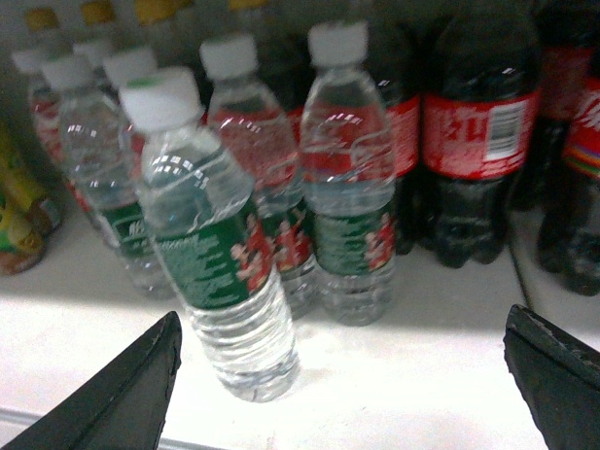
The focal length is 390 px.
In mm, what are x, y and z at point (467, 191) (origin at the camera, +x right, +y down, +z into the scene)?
(132, -26, 305)

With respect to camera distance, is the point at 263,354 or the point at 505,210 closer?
the point at 263,354

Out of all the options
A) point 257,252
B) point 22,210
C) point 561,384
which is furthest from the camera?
point 22,210

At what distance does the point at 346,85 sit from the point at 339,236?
99mm

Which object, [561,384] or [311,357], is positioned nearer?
[561,384]

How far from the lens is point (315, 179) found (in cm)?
25.6

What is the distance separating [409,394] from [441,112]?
0.667 ft

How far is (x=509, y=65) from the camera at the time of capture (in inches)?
10.03

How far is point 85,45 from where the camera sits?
0.31 m

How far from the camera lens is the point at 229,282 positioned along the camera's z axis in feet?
0.67

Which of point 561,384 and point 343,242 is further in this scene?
point 343,242

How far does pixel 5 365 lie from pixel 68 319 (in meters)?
0.06

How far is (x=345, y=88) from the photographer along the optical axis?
23.2cm

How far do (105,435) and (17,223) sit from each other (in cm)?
48.1

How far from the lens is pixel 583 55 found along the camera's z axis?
296mm

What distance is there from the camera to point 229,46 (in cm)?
22.4

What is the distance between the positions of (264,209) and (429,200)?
0.496 ft

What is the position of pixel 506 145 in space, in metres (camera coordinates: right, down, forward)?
(0.147, -0.057, 0.276)

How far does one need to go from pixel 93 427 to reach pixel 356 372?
0.830ft

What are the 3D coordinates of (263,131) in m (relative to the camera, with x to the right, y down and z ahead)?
(-0.023, -0.060, 0.250)

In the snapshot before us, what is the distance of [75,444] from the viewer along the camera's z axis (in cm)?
6.1

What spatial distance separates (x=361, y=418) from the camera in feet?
0.87

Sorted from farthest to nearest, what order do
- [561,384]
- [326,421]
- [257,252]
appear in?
[326,421] > [257,252] > [561,384]
